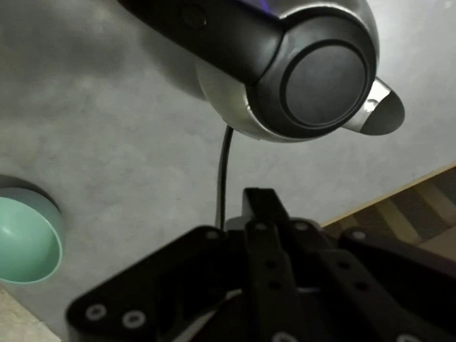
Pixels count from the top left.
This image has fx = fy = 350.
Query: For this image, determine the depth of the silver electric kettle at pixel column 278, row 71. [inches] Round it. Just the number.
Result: 8
